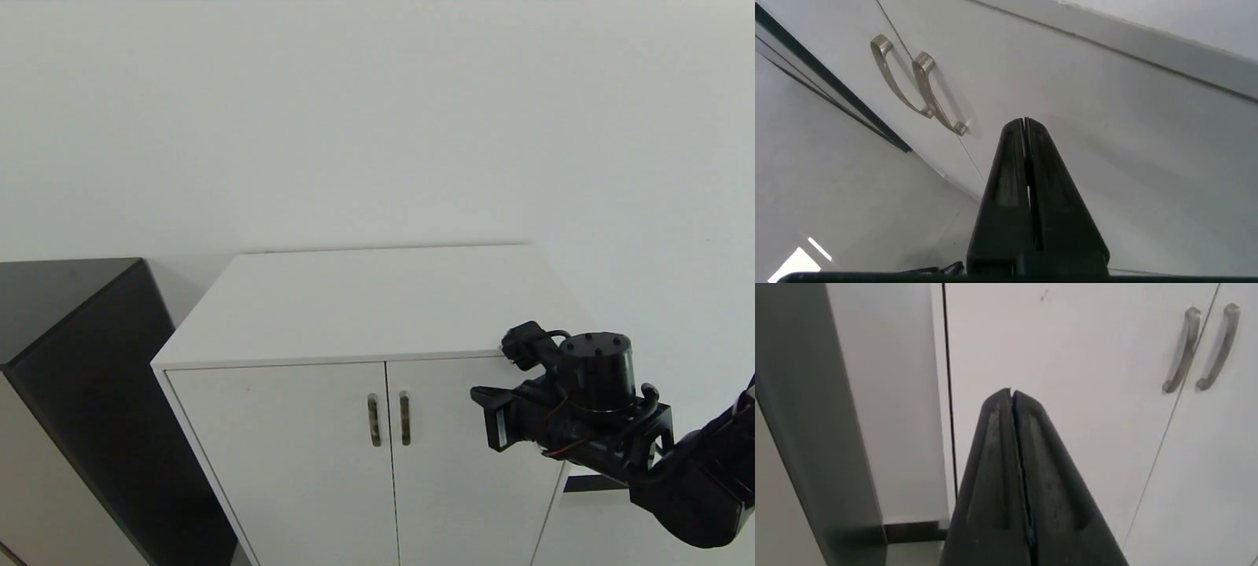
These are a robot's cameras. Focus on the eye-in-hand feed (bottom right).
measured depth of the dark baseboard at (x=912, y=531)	28.1in
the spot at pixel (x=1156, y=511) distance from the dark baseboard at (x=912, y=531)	17.1in
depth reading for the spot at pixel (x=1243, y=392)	13.7in
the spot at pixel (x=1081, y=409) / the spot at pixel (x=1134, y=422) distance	2.0in
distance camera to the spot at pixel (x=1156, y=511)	17.3in
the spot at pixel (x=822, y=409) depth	16.3in
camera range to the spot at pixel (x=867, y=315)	18.1in
